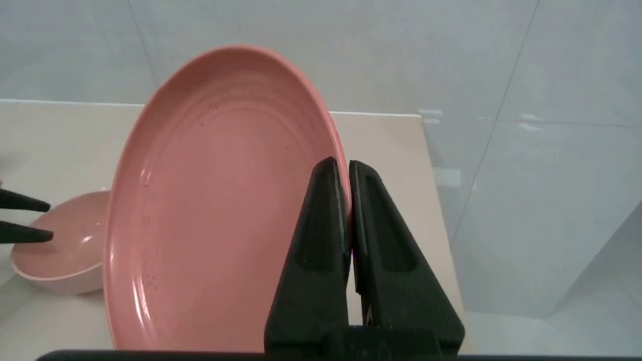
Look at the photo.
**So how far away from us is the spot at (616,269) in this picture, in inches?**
Roughly 51.2 inches

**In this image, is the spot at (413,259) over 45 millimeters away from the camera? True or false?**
True

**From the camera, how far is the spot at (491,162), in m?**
Roughly 0.810 meters

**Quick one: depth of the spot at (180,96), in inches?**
Roughly 7.7 inches

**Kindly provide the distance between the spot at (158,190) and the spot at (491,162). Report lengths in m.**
Roughly 0.802 meters

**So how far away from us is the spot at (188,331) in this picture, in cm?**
Roughly 17.8 centimeters

